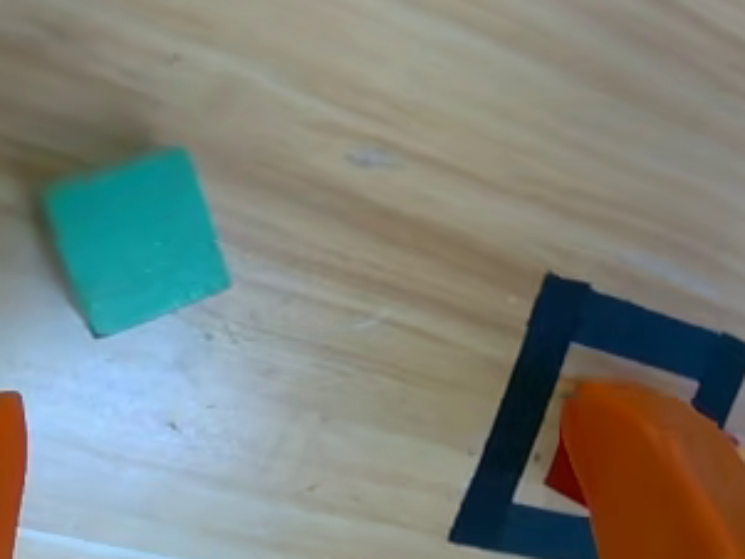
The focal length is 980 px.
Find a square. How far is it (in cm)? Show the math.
Position in the image: (129, 223)
Edges: (113, 169), (161, 315)
Size in pixels = sqrt((161 - 113)^2 + (315 - 169)^2) = 154 px
Real size ≈ 4.0 cm
Distance from the camera = focal length * real size / size in pixels = 980 * 4.0 / 154 = 25.5 cm
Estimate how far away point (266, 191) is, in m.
0.31
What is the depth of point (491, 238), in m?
0.33
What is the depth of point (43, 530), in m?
0.31
